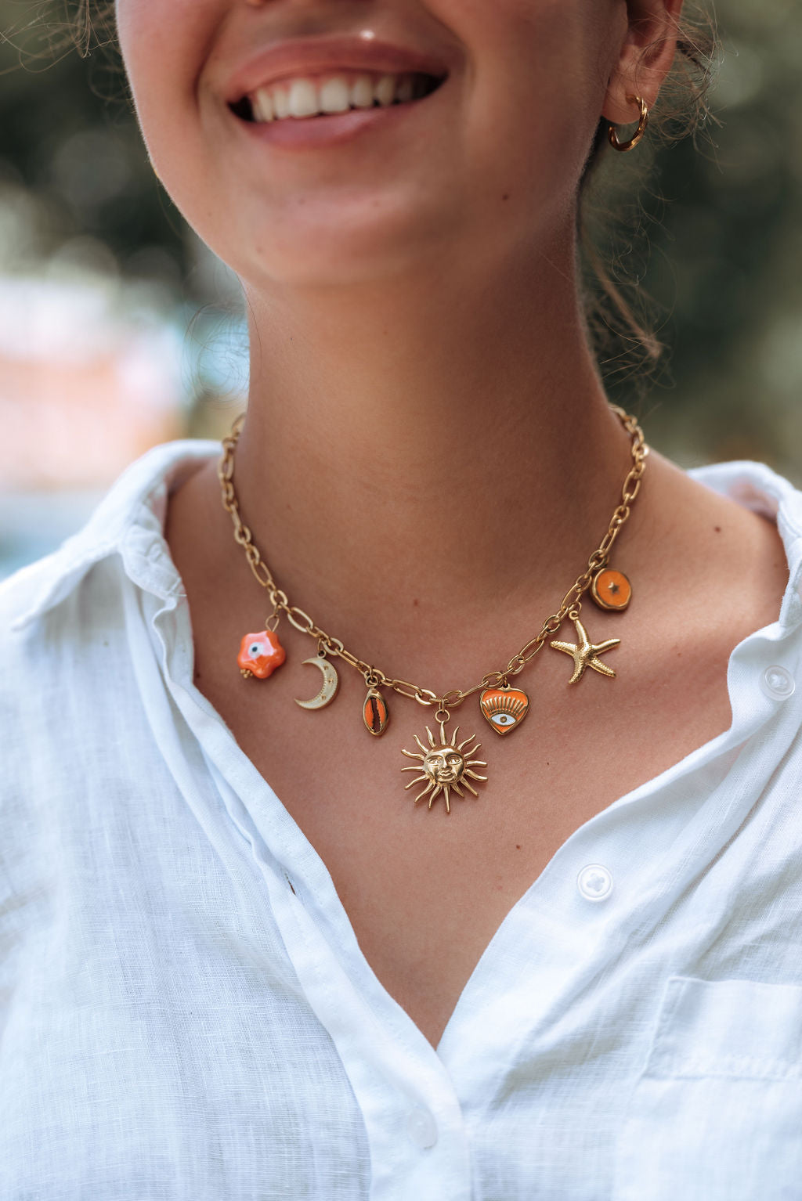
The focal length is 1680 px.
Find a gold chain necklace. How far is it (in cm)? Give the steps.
Position in the image: (495, 686)
Edges: (239, 665), (628, 603)
Span in the image = √((628 - 239)² + (665 - 603)²) = 394 px
True span ≈ 12.3 cm
Distance from the camera = focal length · true span / span in the image = 1680 · 12.3 / 394 = 52.4 cm
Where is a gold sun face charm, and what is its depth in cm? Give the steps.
Position in the image: (444, 766)
Edges: (416, 804), (472, 734)
Span in the image = √((472 - 416)² + (804 - 734)²) = 90 px
True span ≈ 2.7 cm
Distance from the camera = focal length · true span / span in the image = 1680 · 2.7 / 90 = 50.4 cm
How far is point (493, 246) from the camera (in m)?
0.47
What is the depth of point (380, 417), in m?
0.51
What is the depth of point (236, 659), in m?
0.53
